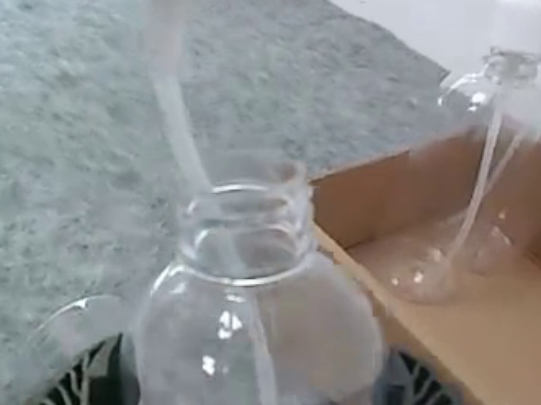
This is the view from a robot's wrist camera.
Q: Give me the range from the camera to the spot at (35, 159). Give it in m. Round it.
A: 0.36 m
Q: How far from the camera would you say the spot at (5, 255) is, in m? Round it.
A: 0.30 m
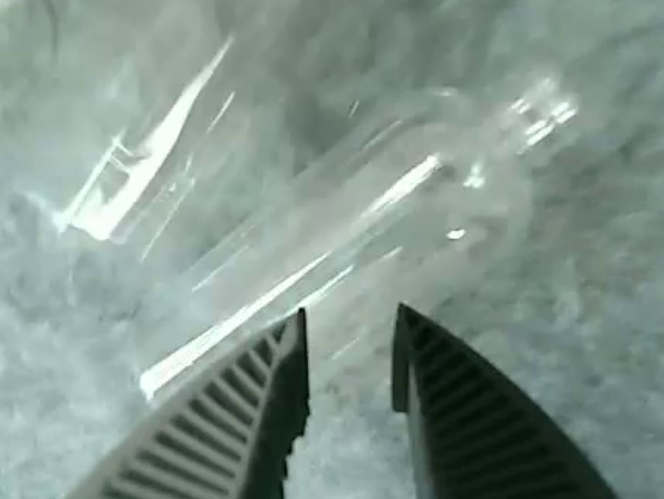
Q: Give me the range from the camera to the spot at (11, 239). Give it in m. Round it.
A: 0.20 m
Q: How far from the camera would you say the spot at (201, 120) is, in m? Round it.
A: 0.18 m
